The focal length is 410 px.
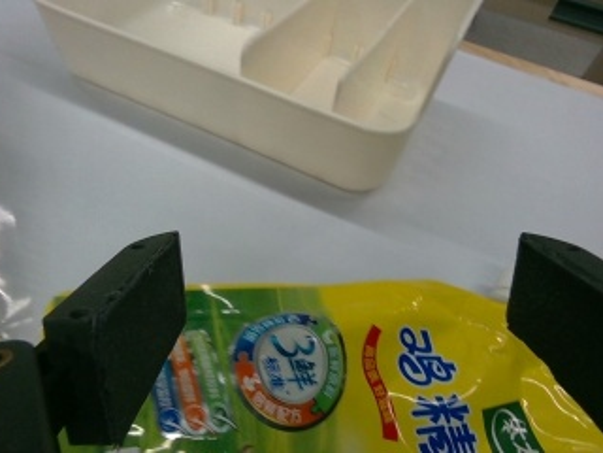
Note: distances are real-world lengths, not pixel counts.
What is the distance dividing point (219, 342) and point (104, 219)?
0.10m

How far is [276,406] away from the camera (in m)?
0.13

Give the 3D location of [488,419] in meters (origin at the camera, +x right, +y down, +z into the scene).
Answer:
(0.068, 0.070, 0.145)

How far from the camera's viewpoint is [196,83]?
0.662 ft

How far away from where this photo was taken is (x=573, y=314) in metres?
0.08

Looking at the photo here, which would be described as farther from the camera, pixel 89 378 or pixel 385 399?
pixel 385 399

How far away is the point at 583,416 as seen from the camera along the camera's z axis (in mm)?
149

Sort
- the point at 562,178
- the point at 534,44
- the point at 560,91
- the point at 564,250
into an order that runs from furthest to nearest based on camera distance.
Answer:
1. the point at 534,44
2. the point at 560,91
3. the point at 562,178
4. the point at 564,250

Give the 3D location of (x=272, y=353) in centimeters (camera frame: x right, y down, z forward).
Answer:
(-1.0, 4.2, 13.5)

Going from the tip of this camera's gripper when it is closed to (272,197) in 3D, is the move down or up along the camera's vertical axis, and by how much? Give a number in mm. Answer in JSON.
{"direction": "up", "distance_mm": 22}

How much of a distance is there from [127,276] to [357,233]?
0.14 m

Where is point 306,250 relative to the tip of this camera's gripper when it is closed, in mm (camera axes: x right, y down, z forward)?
(-9, 5, 83)

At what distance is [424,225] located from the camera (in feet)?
0.70

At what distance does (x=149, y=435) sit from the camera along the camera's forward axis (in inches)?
4.36

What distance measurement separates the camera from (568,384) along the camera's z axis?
79 mm

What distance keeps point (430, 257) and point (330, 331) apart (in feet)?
0.26

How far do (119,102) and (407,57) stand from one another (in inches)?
7.48

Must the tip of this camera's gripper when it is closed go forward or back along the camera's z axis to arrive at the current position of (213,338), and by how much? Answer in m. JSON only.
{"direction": "forward", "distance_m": 0.023}

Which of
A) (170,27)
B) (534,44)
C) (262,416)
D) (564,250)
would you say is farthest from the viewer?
(534,44)

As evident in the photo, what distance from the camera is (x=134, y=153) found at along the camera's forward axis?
0.725 ft

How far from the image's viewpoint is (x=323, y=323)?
149 millimetres

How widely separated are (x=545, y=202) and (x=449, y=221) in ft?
0.23

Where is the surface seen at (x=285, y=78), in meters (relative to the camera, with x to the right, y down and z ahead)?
(-0.010, -0.090, 0.250)

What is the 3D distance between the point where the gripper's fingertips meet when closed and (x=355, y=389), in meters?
0.06

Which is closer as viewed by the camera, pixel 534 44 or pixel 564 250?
pixel 564 250
